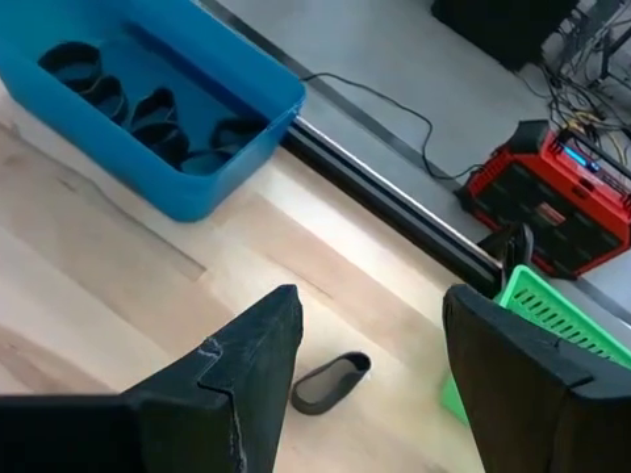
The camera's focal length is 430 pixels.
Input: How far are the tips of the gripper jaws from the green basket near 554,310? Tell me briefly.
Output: Looks like 25.7 centimeters.
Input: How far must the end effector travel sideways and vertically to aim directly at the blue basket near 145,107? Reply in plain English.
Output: 15.2 centimeters left and 3.2 centimeters up in the gripper's own frame.
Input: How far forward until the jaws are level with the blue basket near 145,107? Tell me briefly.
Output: Around 22.8 centimeters to go.
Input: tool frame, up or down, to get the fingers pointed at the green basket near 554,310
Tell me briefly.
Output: It's down.
